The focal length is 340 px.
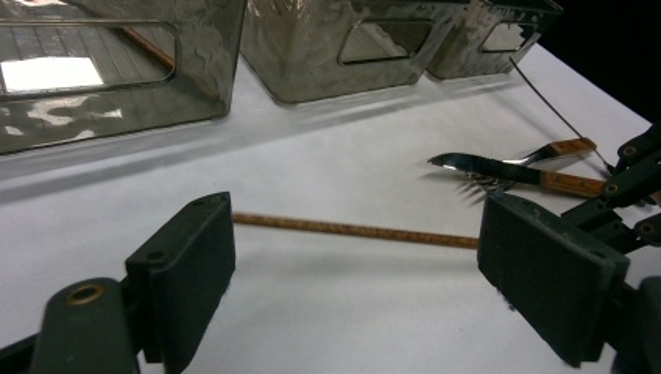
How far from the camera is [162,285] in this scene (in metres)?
0.06

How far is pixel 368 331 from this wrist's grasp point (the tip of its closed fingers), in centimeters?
6.8

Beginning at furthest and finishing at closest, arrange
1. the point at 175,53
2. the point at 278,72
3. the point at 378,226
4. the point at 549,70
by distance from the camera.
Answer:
the point at 549,70 → the point at 278,72 → the point at 378,226 → the point at 175,53

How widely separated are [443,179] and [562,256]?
0.553 ft

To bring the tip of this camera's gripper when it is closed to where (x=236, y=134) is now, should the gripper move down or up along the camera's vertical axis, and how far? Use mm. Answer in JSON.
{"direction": "up", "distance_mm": 38}

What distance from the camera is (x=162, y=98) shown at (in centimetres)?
16.7

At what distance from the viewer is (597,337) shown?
66 millimetres

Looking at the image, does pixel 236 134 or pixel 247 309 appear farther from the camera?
pixel 236 134

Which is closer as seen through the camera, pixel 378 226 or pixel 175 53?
pixel 175 53

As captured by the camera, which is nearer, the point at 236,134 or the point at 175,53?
the point at 175,53

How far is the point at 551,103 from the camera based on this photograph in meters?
0.39

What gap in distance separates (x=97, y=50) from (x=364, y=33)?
0.21 m

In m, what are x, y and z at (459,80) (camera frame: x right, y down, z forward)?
(0.131, -0.109, 0.344)

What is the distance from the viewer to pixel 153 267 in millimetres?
63

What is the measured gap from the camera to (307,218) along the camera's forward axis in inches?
7.01

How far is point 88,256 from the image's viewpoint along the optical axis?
0.434ft

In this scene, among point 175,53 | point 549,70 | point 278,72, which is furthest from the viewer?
point 549,70

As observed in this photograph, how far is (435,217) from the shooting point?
0.21 meters

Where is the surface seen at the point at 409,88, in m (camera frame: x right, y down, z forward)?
(0.070, -0.088, 0.300)

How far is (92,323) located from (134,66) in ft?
0.64

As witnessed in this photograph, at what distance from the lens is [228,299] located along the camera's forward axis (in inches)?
5.48

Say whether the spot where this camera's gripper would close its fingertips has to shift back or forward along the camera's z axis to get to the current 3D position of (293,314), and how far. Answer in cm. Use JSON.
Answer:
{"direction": "forward", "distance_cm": 3.1}

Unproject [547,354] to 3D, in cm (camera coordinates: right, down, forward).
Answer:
(11.2, 8.6, 17.3)

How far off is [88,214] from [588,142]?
0.39m

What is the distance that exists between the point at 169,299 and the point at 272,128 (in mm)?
159

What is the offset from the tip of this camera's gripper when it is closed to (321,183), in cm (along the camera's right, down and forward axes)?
(-1.5, -1.0, 8.3)

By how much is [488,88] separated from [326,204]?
0.874 feet
